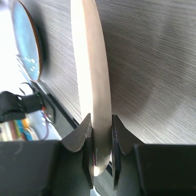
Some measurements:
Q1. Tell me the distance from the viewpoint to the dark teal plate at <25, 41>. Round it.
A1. 50 cm

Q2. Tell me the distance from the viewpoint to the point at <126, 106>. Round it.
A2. 23 cm

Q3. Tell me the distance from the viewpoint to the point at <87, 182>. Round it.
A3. 7 cm

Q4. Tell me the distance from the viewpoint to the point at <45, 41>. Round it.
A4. 41 cm

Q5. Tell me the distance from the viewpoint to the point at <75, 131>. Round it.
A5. 10 cm

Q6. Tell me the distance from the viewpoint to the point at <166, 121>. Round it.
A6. 18 cm

